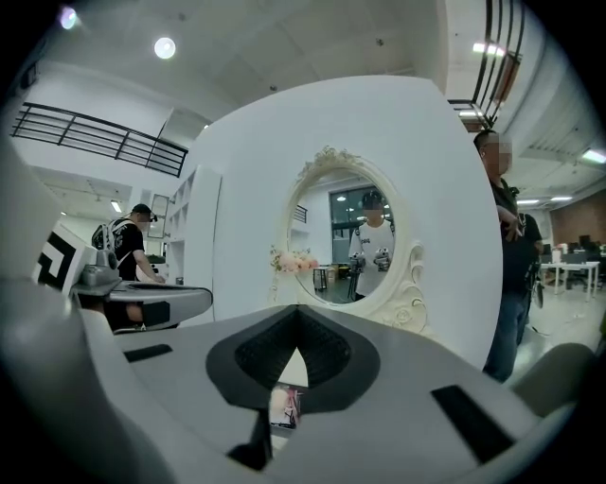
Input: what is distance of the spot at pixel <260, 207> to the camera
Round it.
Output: The spot at pixel <260, 207> sits 79 cm from the camera.
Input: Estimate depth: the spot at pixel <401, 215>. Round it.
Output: From the lens, the spot at pixel <401, 215> is about 41 cm away.
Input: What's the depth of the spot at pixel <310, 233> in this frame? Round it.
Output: The depth of the spot at pixel <310, 233> is 66 cm.
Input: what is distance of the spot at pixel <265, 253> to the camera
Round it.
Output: The spot at pixel <265, 253> is at a depth of 73 cm.
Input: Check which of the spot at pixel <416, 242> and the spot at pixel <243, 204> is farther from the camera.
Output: Comparing the spot at pixel <243, 204> and the spot at pixel <416, 242>, the more distant object is the spot at pixel <243, 204>.
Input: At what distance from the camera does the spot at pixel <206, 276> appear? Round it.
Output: The spot at pixel <206, 276> is at a depth of 104 cm.
